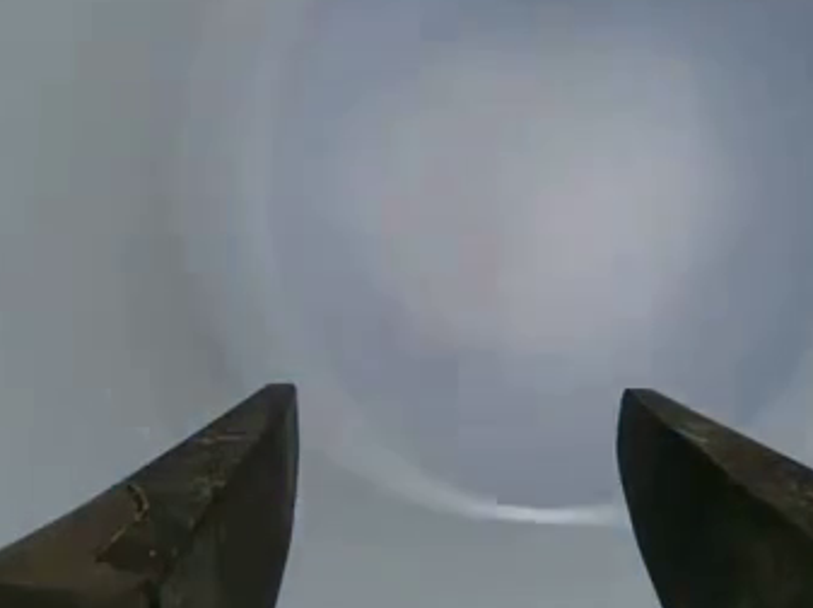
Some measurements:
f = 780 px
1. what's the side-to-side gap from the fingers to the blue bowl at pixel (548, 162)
Right 3.5 centimetres.
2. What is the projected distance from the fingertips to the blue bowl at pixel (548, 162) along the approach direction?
11.6 centimetres.
